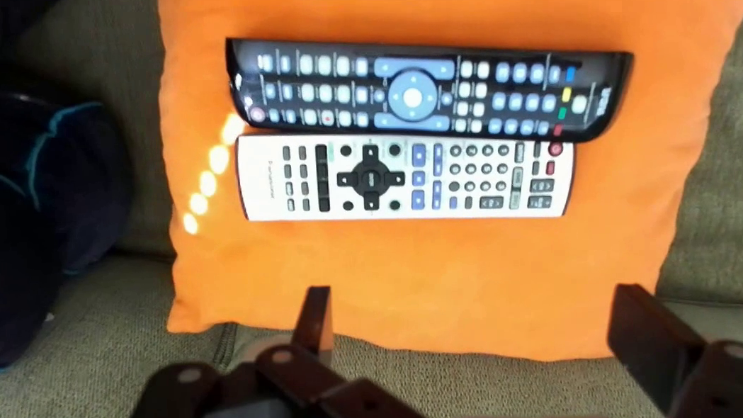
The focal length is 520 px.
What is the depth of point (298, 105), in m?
0.286
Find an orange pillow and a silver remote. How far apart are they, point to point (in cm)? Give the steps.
Orange pillow: at (435, 275), depth ≈ 34.7 cm
Silver remote: at (409, 176), depth ≈ 30.9 cm
Offset in the image plane ≈ 6.6 cm
Depth offset = 34.7 − 30.9 = 3.8 cm
Straight-line distance = √(offset in the image plane² + depth offset²) = √(6.6² + 3.8²) = 7.6 cm
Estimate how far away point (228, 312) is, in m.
0.393
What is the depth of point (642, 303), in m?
0.143
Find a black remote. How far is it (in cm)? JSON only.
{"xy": [415, 95], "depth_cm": 27.9}
